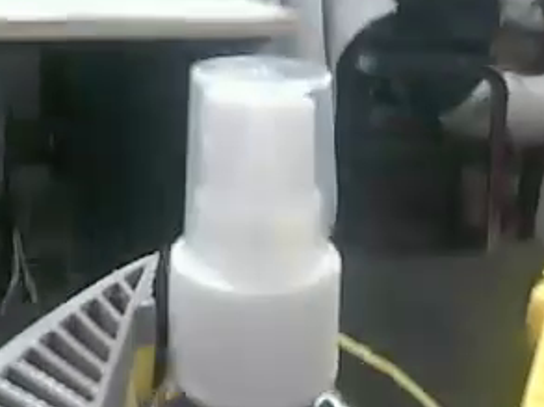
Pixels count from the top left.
How far back from the lens is the point at (405, 129)? Roughly 1.72 m from the viewpoint.
At what distance from the camera does the point at (465, 67) appear? The depth is 1.65 m.
Estimate how far the point at (465, 67) lies from the point at (405, 129) in the physical scene. ~0.17 m
Quick one: depth of the point at (130, 75)? Estimated at 1.57 m.
Tell me the distance between the point at (130, 75) and the point at (403, 97). Approximately 0.55 m.
